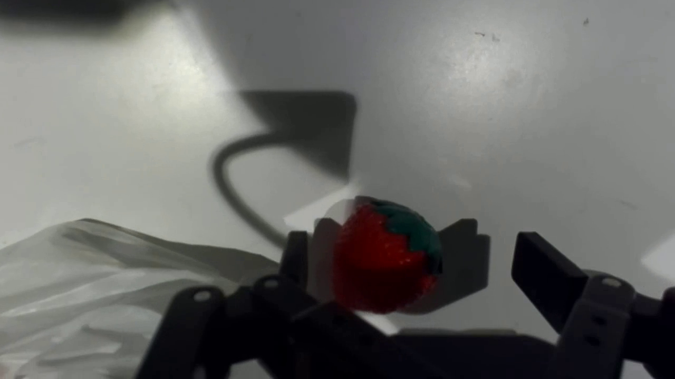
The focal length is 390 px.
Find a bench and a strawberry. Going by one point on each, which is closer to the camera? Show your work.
Bench: at (558, 131), depth: about 17.8 cm
Strawberry: at (384, 258), depth: about 14.9 cm
Depths: 14.9 < 17.8
Closer to the camera: strawberry
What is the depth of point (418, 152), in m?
0.18
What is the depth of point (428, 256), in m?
0.15
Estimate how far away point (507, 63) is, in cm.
17.0
